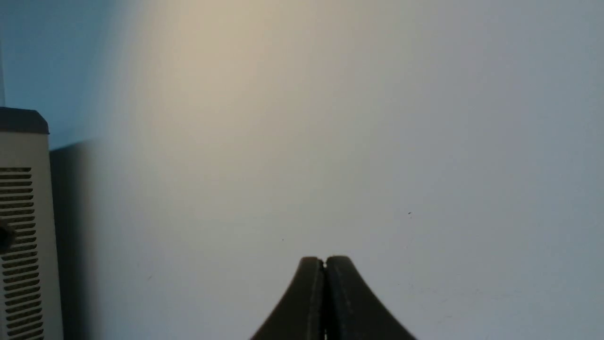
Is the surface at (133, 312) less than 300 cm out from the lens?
yes
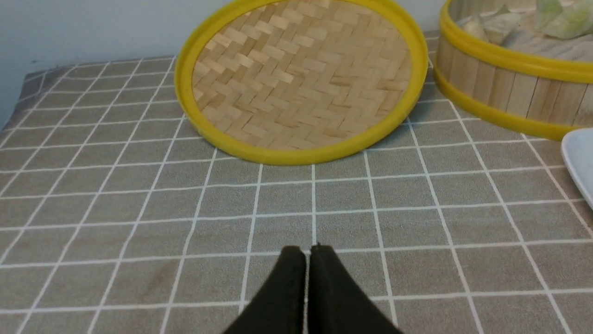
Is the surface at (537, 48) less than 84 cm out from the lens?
yes
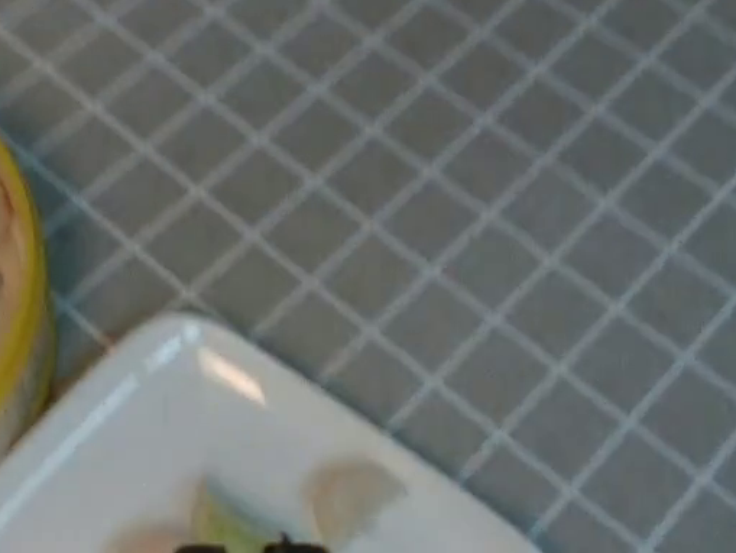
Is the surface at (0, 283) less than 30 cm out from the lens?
no
